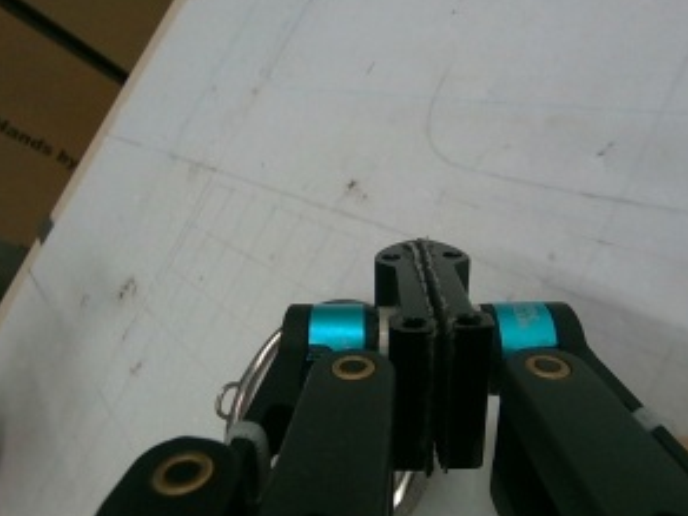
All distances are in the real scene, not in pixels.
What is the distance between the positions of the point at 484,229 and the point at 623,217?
36 mm

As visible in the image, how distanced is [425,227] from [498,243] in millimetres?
26

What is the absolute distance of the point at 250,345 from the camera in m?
0.191

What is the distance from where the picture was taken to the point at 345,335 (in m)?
0.084

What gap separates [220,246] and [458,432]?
17.7 cm

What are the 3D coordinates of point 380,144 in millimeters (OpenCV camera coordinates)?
(13, -41, 187)

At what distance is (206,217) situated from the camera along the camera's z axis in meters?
0.253

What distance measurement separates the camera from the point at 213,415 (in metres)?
0.189

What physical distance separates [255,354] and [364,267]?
0.054 m

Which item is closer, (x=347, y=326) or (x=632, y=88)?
(x=347, y=326)

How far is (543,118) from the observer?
0.478 ft

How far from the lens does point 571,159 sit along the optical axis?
13.5 centimetres

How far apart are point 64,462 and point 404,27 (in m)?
0.253

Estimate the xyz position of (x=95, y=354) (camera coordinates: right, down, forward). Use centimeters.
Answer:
(-13.2, 5.1, 27.5)

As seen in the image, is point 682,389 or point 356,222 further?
point 356,222

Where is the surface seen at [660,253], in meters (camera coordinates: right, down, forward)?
(0.071, -0.001, 0.111)

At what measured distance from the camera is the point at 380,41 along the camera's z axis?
8.30 inches

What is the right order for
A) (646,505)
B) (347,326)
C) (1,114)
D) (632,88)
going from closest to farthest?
(646,505), (347,326), (632,88), (1,114)

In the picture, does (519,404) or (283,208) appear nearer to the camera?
(519,404)

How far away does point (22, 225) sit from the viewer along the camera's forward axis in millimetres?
1721

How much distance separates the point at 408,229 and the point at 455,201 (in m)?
0.017

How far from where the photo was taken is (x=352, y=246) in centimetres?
17.6

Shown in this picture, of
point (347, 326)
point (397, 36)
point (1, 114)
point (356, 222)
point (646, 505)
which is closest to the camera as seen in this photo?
point (646, 505)
